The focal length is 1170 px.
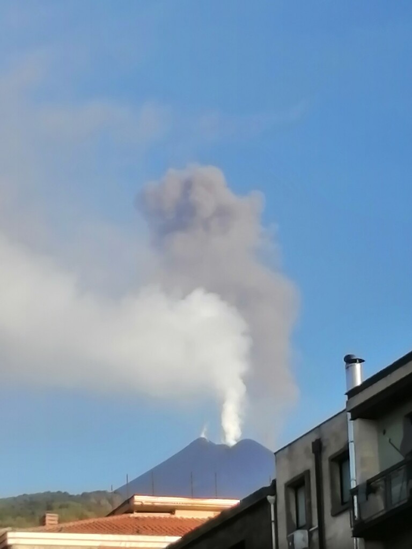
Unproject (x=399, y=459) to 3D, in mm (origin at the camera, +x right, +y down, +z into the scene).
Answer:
(5428, 5187, 32781)

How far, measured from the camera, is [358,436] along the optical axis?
111 feet

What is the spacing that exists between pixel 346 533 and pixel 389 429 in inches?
128

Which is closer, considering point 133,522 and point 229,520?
point 229,520

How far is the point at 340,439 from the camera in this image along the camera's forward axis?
34781mm

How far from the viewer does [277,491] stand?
3778 cm

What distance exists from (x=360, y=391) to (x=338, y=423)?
63.3 inches

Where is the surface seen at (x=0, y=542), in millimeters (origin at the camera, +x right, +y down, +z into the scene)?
(-10129, 13227, 57656)

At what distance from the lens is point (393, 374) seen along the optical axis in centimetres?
3253

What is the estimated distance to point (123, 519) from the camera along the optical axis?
199ft

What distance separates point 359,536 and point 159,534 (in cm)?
2607

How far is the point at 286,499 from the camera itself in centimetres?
3712

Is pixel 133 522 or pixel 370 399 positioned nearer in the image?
pixel 370 399

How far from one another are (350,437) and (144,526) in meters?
27.0

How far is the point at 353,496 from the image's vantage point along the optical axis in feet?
109

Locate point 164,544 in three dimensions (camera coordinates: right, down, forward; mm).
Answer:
(-1999, 13012, 56156)

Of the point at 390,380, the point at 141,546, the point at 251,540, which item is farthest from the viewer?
the point at 141,546

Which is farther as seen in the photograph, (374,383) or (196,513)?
(196,513)

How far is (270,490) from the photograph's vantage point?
125ft

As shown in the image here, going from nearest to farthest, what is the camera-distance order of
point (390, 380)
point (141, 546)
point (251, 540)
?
1. point (390, 380)
2. point (251, 540)
3. point (141, 546)

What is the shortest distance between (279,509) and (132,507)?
27.4 metres

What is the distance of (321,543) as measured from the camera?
3459cm

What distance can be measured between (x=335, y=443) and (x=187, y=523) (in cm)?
2636
